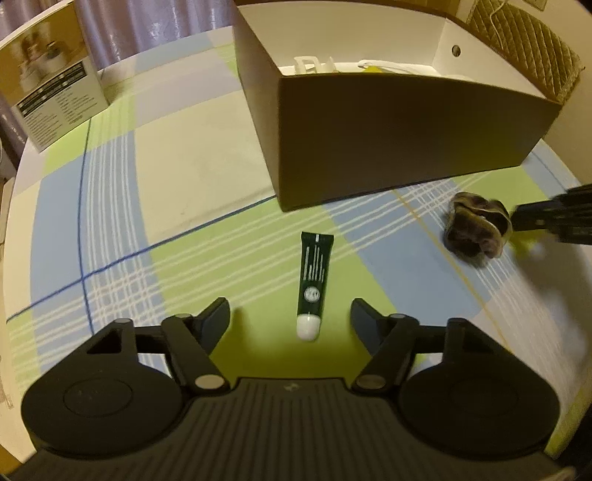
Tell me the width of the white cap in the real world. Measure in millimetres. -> 14
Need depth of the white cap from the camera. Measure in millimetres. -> 167
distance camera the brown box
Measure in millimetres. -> 164
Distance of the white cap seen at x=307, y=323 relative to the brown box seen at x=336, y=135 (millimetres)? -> 119
